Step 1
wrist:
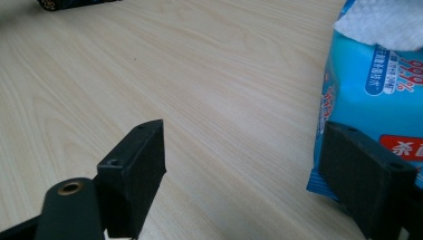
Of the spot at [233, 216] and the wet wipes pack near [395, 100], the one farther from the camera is the spot at [233, 216].
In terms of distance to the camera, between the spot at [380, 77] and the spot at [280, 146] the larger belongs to the spot at [280, 146].
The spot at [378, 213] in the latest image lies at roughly 0.06 m from the camera.
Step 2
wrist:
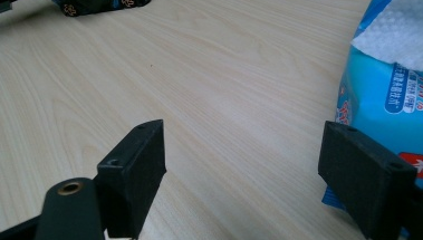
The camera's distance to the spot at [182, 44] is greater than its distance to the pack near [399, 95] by 0.17 m.
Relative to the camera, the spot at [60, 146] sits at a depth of 0.20 m.
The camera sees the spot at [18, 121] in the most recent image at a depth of 0.23 m.
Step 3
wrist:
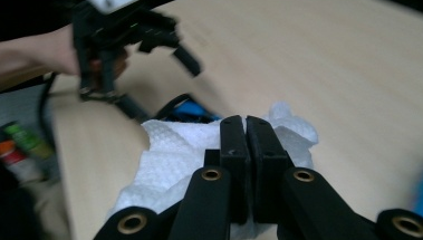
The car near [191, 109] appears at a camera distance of 0.30 m.
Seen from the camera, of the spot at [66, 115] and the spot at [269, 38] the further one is the spot at [269, 38].
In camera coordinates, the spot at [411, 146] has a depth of 0.26 m.
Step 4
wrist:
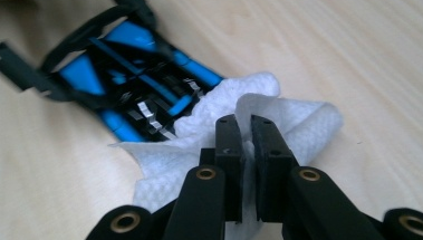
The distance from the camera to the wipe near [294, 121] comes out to 0.11 m.
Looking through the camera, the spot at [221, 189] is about 0.06 m away.
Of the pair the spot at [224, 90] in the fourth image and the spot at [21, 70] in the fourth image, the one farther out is the spot at [21, 70] in the fourth image.
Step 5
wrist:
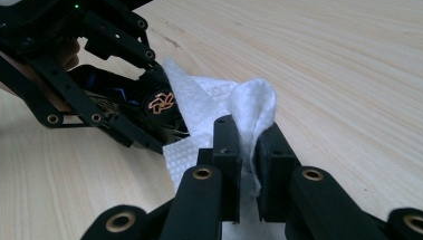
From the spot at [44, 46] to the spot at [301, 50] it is 0.22 m.
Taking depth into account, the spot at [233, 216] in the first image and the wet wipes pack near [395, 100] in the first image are 0.09 m apart.
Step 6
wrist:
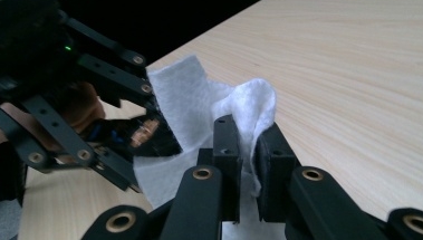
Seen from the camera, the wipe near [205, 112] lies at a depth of 0.12 m.
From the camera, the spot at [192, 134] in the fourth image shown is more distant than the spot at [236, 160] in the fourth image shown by 0.03 m.
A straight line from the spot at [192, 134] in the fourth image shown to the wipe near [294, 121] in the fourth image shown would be 0.05 m long.
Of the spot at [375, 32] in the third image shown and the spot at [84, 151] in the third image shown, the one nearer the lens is the spot at [84, 151] in the third image shown.
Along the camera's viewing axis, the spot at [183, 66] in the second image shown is 0.24 m out.
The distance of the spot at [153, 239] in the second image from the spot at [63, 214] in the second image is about 0.10 m.
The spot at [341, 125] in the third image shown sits 0.29 m from the camera.
